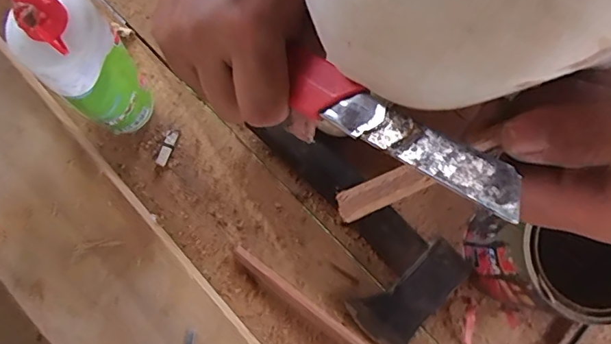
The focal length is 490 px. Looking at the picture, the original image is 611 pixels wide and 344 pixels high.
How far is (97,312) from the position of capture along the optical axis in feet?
1.276

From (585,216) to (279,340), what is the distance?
0.352 m

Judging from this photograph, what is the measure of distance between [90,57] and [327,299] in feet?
1.011

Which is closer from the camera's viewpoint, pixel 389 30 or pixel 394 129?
pixel 389 30

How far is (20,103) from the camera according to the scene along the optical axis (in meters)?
0.420

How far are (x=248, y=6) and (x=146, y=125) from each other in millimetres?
317

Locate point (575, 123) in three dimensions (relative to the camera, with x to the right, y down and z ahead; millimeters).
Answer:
(95, -17, 180)

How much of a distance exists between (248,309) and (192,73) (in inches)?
11.78

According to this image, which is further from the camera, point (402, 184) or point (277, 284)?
point (277, 284)

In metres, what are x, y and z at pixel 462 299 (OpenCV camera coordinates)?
(0.157, 0.128, 0.505)

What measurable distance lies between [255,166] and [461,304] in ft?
0.821

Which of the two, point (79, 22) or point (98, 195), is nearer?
point (79, 22)

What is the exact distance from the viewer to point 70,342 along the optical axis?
37.9cm

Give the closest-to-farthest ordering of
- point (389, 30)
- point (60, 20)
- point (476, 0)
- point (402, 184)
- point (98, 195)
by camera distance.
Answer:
point (476, 0) < point (389, 30) < point (402, 184) < point (60, 20) < point (98, 195)

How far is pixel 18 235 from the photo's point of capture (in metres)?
0.394

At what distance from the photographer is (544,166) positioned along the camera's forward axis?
0.191 metres

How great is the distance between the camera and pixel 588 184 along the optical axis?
184mm

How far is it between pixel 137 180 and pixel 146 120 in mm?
63

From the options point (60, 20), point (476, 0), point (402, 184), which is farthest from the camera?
point (60, 20)

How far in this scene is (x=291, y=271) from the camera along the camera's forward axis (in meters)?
0.491

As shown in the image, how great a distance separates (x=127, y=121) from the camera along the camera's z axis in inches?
18.36

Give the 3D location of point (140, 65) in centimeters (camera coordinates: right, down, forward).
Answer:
(-17.8, -11.5, 51.5)

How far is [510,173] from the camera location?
176 mm
